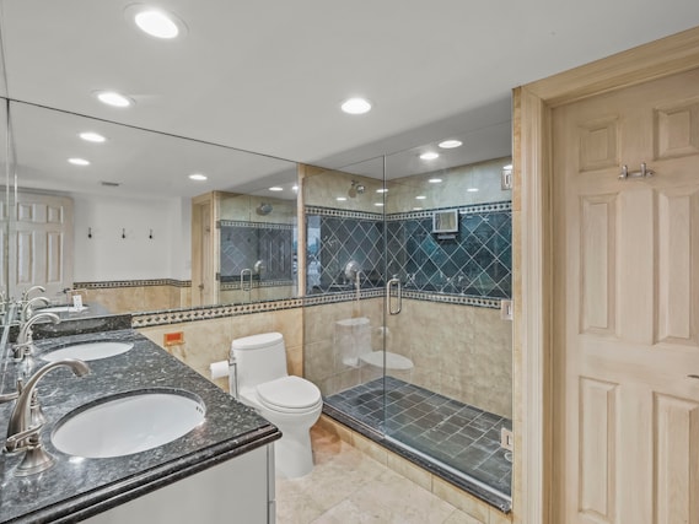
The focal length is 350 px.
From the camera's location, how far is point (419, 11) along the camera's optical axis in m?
1.11

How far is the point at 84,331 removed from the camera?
2.00 m

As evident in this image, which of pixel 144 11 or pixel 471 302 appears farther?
pixel 471 302

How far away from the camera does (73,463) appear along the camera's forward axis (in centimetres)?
86

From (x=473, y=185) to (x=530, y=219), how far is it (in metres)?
1.33

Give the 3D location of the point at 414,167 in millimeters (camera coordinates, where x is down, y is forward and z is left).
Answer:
(-778, 2871, -537)

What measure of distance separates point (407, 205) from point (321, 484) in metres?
2.25

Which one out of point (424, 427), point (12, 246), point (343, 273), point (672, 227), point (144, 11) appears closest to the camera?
point (144, 11)

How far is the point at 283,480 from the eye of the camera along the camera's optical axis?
216cm

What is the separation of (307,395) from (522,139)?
1.94m

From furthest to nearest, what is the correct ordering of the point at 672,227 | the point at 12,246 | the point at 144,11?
the point at 12,246, the point at 672,227, the point at 144,11

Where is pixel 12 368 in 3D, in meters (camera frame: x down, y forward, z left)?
(0.44, 1.45, 1.39)

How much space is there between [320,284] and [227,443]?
218cm

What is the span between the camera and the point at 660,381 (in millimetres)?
1370

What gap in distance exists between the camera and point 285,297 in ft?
9.68

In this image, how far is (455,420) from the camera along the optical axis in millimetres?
2737

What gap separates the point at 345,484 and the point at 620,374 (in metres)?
1.60

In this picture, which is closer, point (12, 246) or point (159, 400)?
point (159, 400)

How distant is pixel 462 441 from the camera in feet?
7.96

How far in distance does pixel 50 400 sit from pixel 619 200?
2282 mm

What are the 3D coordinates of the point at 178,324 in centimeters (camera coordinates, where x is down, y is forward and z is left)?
(42, 235, 115)

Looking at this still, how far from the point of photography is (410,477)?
2.15 meters
